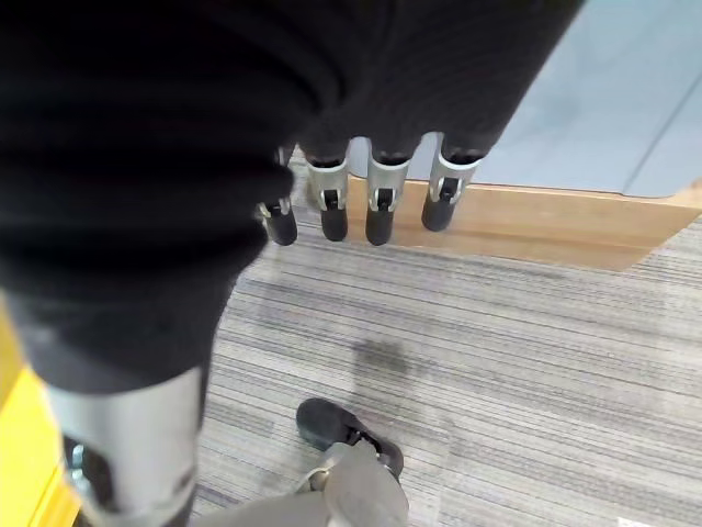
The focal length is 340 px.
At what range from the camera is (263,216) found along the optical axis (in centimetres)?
15.0

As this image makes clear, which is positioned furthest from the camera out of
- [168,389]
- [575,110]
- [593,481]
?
[593,481]

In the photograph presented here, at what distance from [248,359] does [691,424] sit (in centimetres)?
67.2

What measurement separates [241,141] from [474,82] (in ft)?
0.166

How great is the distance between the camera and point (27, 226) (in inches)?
1.86

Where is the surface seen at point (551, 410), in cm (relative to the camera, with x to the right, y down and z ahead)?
(32.1, 19.2, 51.5)

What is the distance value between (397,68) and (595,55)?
0.357 metres

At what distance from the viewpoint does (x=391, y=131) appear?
88mm

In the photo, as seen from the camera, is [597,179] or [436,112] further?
[597,179]

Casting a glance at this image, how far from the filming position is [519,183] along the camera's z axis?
1.563ft

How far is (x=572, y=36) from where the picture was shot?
0.295m

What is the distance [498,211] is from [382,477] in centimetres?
40.5

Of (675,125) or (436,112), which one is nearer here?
(436,112)

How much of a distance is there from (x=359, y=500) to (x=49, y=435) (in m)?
0.401

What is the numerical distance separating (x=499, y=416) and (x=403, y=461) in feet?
0.526

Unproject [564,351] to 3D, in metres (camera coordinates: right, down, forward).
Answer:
(0.359, 0.111, 0.542)

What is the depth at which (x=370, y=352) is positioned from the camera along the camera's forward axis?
591 mm

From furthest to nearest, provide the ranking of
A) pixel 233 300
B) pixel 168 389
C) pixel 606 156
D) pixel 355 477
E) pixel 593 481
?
pixel 233 300 → pixel 593 481 → pixel 606 156 → pixel 355 477 → pixel 168 389

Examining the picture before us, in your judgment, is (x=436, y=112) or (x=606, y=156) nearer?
(x=436, y=112)

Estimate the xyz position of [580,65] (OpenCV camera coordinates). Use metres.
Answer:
(0.226, -0.197, 0.316)

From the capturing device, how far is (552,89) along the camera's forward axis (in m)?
0.345

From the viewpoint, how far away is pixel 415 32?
61 millimetres

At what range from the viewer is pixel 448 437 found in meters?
0.525
